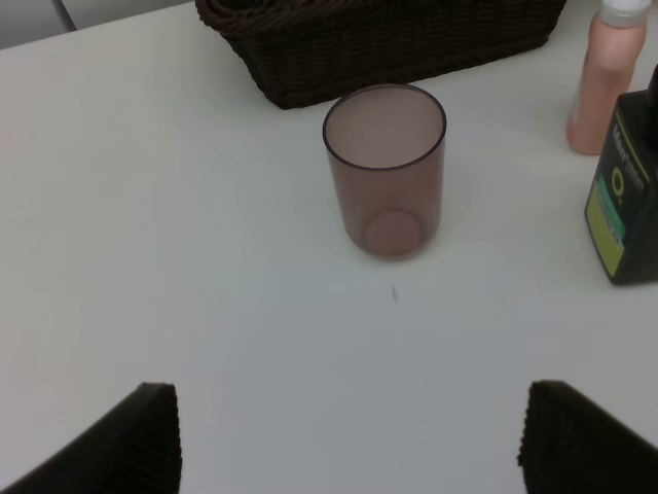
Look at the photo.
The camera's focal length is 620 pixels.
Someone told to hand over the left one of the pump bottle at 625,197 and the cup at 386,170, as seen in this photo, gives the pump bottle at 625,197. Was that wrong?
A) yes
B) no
A

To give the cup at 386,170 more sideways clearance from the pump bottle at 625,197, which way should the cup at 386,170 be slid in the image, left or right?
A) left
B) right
A

